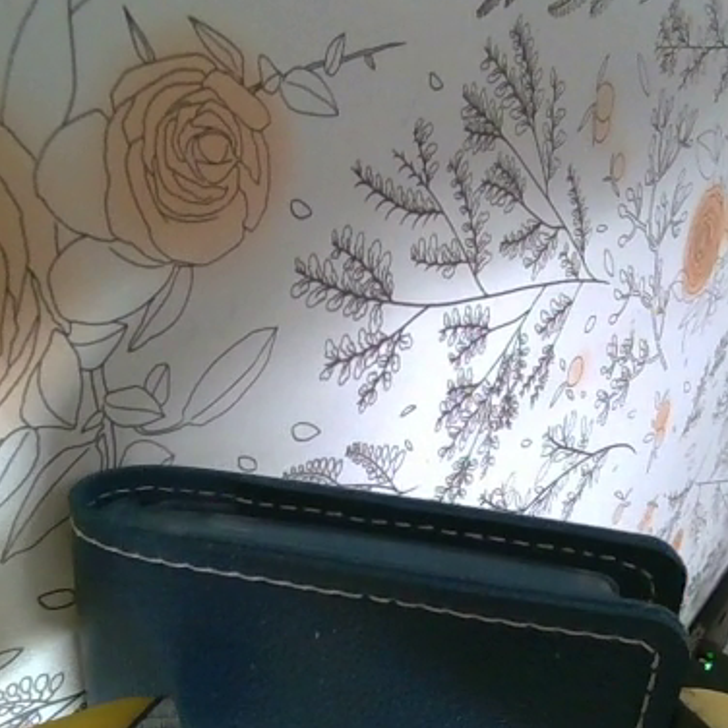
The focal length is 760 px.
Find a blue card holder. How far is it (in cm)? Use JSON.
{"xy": [423, 692], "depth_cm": 8.6}
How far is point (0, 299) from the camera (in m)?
0.084
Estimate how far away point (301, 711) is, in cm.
9.0
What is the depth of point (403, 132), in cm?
12.7
